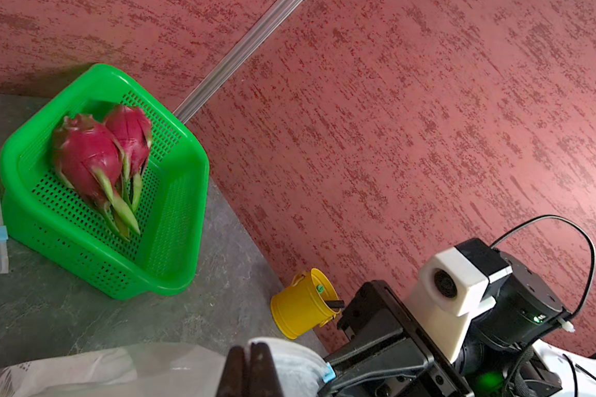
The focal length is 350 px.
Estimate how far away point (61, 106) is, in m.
0.471
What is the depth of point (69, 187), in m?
0.494
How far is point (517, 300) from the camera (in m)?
0.288
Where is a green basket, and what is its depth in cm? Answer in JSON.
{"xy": [53, 223], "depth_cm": 35.5}
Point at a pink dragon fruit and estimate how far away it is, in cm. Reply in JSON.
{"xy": [88, 155], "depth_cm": 47.5}
